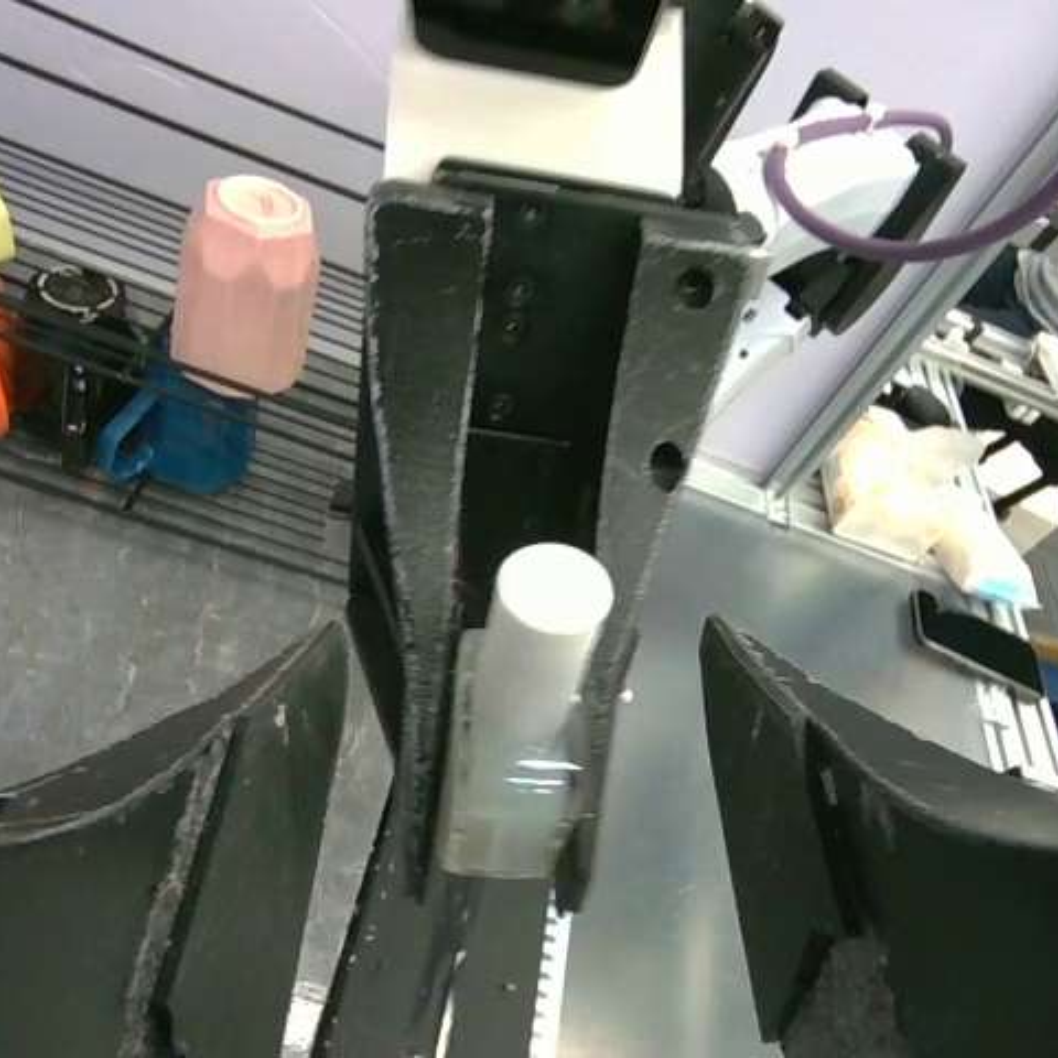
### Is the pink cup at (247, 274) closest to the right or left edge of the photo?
left

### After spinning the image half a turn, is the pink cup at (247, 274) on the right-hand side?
yes

